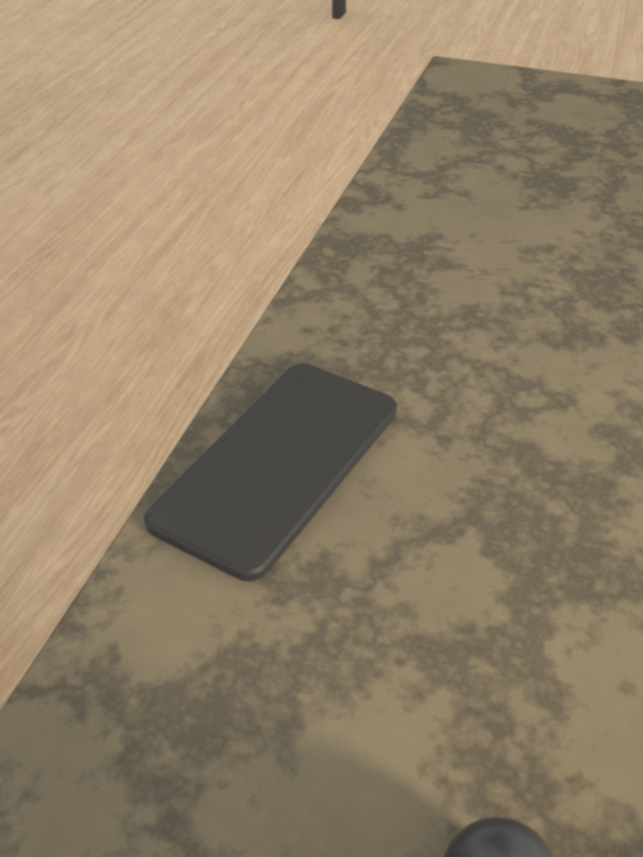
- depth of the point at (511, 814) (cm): 34.5
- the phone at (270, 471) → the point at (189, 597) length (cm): 7.8
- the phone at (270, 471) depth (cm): 46.3
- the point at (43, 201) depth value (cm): 245.2
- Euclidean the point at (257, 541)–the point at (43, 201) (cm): 223.7
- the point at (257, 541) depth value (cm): 43.0
